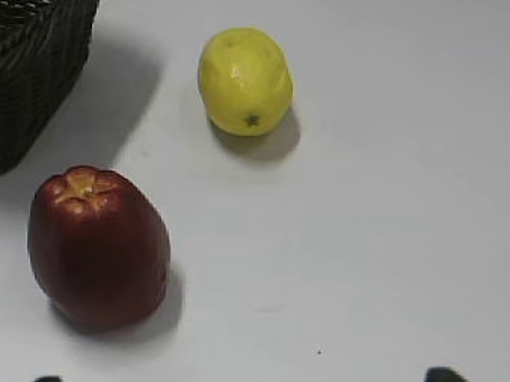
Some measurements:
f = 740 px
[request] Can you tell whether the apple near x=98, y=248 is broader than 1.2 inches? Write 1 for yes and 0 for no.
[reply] 1
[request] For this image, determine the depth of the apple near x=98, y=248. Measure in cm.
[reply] I'd estimate 36.7 centimetres.
